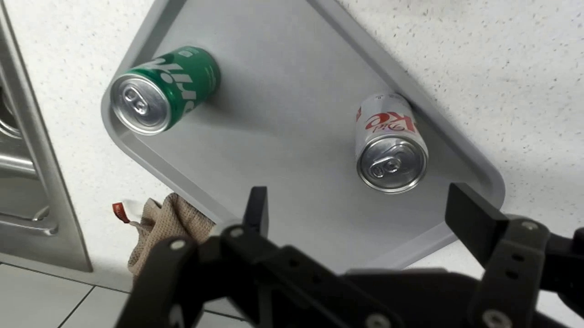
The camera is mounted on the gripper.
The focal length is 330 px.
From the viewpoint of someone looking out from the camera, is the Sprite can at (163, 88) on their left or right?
left
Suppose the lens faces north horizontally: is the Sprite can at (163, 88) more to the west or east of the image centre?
west
